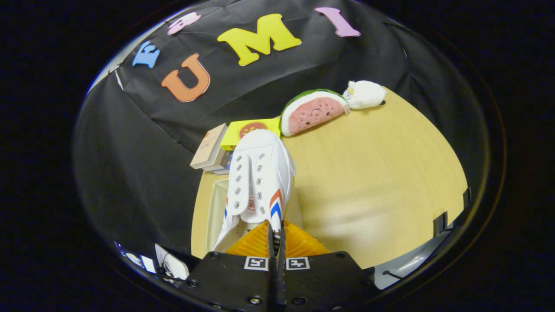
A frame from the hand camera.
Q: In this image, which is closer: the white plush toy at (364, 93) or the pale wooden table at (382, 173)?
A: the pale wooden table
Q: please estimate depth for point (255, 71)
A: 59.3 cm
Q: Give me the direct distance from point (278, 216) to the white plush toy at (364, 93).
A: 57.3 cm
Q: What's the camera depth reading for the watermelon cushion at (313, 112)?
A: 47.9 cm
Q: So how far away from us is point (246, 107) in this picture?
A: 76.0 cm
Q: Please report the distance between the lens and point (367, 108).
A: 50.0 cm
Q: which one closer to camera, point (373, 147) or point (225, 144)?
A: point (373, 147)
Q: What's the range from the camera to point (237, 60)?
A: 52.7 cm
